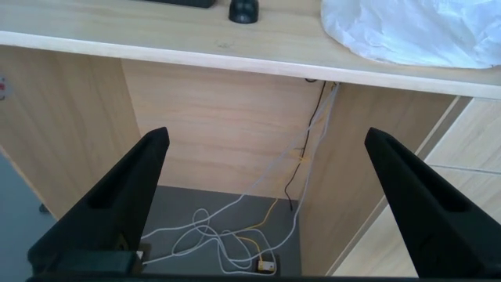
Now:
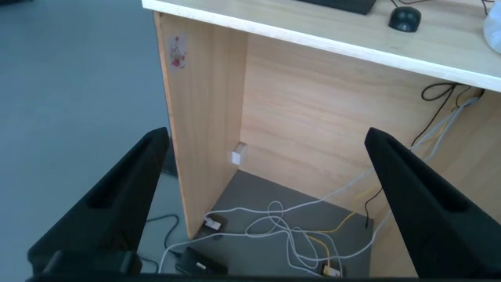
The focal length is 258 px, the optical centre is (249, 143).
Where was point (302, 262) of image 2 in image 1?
[236, 266]
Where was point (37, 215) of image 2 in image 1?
out of view
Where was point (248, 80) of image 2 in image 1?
[132, 90]
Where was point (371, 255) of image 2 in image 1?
[300, 235]
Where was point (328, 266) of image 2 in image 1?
[261, 261]
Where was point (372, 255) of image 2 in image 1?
[300, 235]
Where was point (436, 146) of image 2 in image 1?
[328, 124]
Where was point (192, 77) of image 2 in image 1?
[30, 104]
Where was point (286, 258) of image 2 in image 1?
[219, 266]
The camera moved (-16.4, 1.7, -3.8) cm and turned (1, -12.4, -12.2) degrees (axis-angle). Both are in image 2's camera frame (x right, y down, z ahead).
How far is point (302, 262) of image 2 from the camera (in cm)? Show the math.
Same point in image 1: (236, 266)
Lens distortion: small
Without the rotation = (236, 266) rotated by (-1, 12.4, 12.2) degrees = (265, 272)
Parallax in x = 265 - 302 = -37 px
Pixels from centre = 265 - 249 = 16 px
Depth = (focal length * move right - pixels from centre * move ahead) / parallax = (258 * (-16.4) - 16 * (-3.8)) / (-37) = (-4231.2 - (-60.8)) / (-37) = -4170.4 / (-37) = 112.7 cm
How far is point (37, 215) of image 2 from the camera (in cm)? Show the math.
Same point in image 1: out of view, so can't triangulate
Depth ~ 120.9 cm
